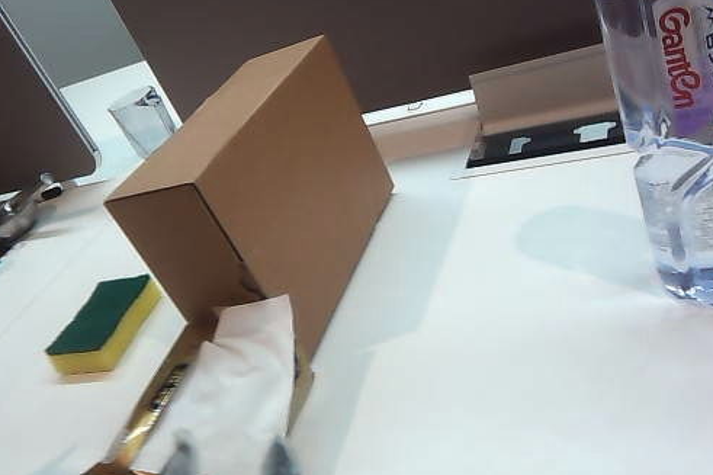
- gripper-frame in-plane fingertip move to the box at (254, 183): left by 2.9 cm / down by 16.2 cm
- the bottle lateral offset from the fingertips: right by 19.4 cm
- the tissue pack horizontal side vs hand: left
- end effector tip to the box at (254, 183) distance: 37.9 cm
